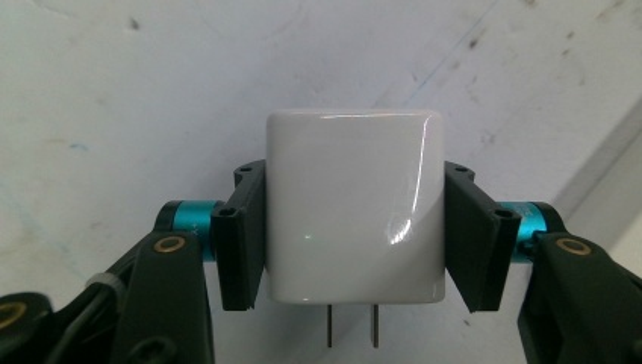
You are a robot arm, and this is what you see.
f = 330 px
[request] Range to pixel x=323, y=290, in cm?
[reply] I'd say 8.7 centimeters.
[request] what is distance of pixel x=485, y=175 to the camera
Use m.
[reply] Around 0.133 meters.
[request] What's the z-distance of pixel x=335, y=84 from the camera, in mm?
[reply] Depth: 139 millimeters.
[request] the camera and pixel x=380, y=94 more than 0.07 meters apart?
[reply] yep
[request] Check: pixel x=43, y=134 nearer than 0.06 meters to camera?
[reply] nope
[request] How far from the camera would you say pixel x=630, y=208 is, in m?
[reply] Approximately 0.131 meters.
